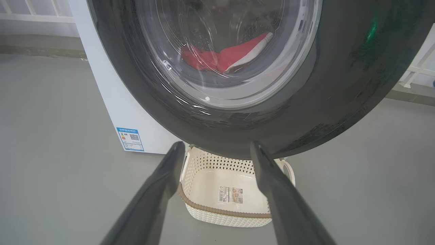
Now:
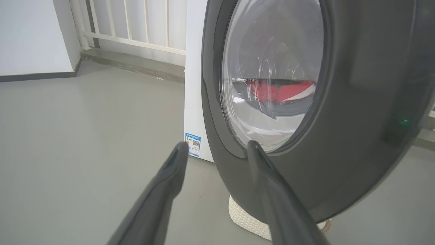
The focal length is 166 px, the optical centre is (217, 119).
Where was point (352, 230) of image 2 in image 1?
[313, 191]
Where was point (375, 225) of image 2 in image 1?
[333, 180]
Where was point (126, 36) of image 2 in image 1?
[27, 11]
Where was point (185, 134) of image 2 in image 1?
[117, 129]
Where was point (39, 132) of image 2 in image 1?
out of view
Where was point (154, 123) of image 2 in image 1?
[83, 119]
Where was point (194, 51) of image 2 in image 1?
[82, 14]
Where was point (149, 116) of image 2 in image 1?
[77, 112]
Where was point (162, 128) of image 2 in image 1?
[95, 124]
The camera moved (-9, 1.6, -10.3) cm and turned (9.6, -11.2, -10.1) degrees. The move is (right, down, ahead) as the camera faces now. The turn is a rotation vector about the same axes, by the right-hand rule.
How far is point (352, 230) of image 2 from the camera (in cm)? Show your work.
Match in image 1: (313, 191)
Lens distortion: too large to triangulate
Estimated depth ≈ 54.3 cm
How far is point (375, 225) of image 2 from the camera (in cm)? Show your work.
Match in image 1: (333, 180)
Lens distortion: too large to triangulate
Estimated depth ≈ 56.3 cm
